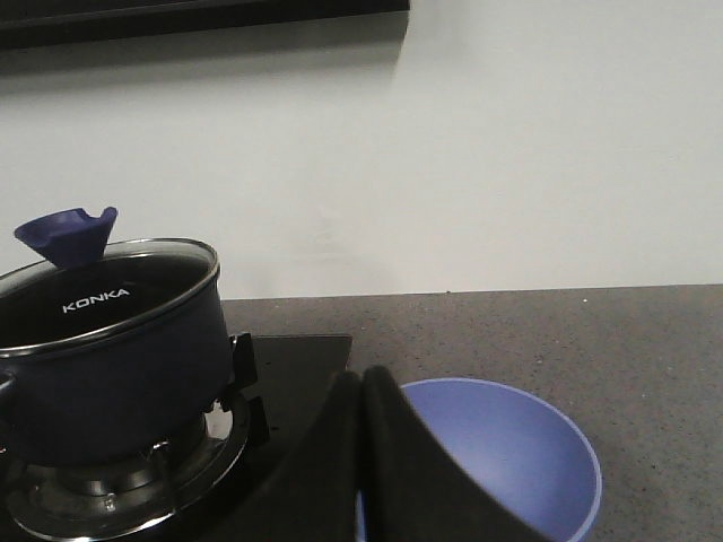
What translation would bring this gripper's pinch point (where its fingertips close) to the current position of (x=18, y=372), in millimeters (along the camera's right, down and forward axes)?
(-189, 29, 185)

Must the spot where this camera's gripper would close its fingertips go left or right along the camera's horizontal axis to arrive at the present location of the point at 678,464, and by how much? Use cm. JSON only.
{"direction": "right", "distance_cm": 21.1}

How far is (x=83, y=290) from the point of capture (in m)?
0.346

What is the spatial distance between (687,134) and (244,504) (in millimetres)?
626

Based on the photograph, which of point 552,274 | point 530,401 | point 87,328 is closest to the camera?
point 87,328

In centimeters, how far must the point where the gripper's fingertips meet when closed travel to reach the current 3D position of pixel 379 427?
3.0

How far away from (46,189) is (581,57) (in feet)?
1.979

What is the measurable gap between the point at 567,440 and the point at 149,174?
20.39 inches

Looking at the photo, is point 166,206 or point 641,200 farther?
point 166,206

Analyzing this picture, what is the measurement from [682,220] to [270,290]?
0.475 m

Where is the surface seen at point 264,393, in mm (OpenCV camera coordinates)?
(-90, 120, 493)

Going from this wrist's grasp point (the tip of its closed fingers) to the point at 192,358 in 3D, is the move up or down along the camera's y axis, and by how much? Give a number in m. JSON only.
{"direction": "down", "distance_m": 0.032}

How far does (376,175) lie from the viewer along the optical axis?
612 mm

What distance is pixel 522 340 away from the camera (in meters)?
0.541

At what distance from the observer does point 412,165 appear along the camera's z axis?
23.77 inches

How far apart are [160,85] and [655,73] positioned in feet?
1.654

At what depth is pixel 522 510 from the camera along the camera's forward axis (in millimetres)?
341

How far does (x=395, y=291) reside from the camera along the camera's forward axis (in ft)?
2.195

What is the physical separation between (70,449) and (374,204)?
0.391 meters

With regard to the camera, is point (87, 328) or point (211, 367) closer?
point (87, 328)

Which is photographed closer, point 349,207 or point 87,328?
point 87,328

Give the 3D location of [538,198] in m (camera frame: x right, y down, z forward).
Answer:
(0.189, -0.067, 0.607)

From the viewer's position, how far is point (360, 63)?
56.7 cm

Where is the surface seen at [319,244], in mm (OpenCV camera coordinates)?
(-55, -17, 651)

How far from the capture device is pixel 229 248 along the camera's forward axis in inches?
26.11

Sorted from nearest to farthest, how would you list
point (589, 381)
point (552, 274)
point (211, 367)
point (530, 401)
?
point (530, 401) → point (211, 367) → point (589, 381) → point (552, 274)

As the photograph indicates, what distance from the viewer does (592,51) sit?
54.4cm
